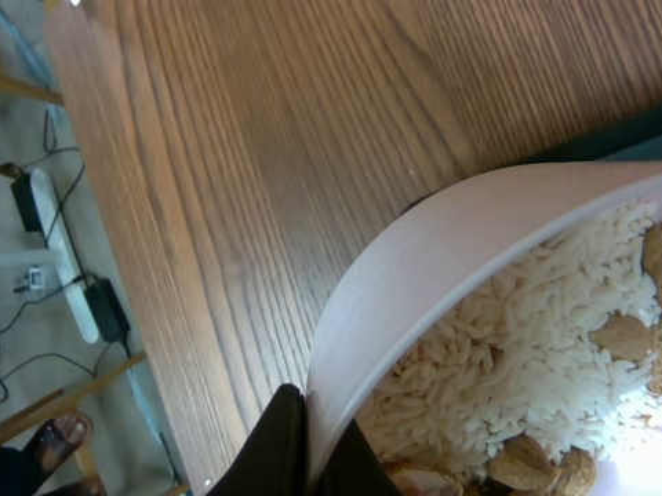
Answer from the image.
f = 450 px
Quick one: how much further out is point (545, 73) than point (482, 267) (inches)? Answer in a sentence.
The gap is 6.2 inches.
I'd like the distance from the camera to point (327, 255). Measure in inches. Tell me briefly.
About 10.7 inches from the camera.
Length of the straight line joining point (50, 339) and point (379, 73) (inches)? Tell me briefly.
roughly 74.2 inches
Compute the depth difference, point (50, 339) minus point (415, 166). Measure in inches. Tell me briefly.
Just about 56.8 inches.
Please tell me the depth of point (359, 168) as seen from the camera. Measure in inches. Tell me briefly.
Estimated at 10.3 inches.
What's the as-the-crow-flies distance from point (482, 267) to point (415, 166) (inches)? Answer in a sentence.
I get 7.6 inches.
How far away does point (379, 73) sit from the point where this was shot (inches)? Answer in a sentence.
I'd estimate 9.9 inches.
